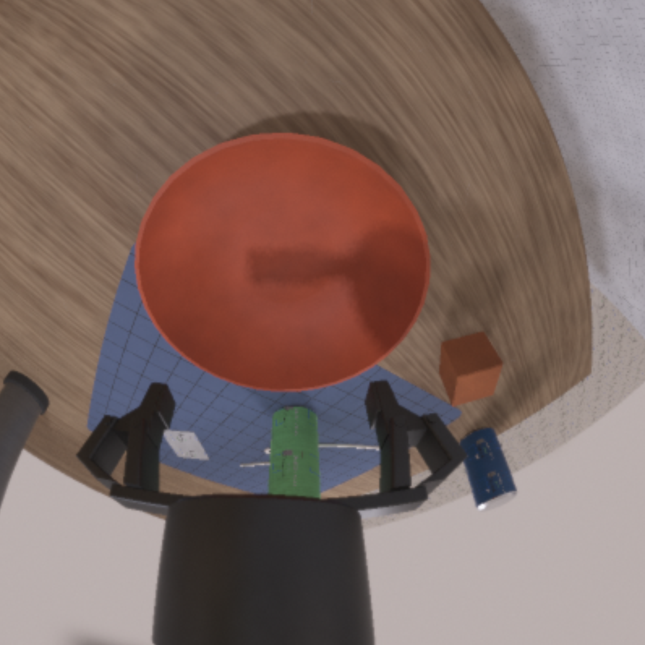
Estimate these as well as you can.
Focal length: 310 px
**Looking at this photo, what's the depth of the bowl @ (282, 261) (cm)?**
22.4 cm

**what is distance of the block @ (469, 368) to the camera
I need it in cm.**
26.0 cm

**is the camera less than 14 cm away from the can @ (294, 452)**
no

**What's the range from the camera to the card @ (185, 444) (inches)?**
15.7 in

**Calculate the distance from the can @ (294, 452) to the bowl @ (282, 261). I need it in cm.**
18.8 cm

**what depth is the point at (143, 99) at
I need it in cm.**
14.0 cm

